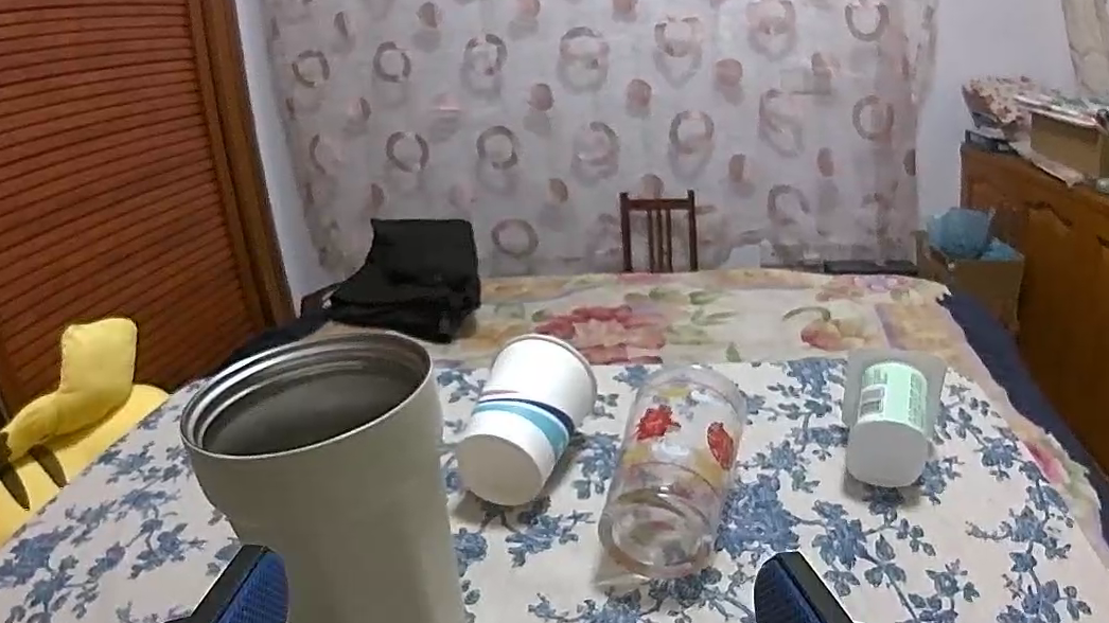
> If someone named the wrong side of the striped paper cup at (x=527, y=431) for the green-labelled cup at (x=889, y=431) from the camera's view, which side would a correction say: right or left?
right
> If you had to point to where the green-labelled cup at (x=889, y=431) isn't, would you point left or right of centre?
left
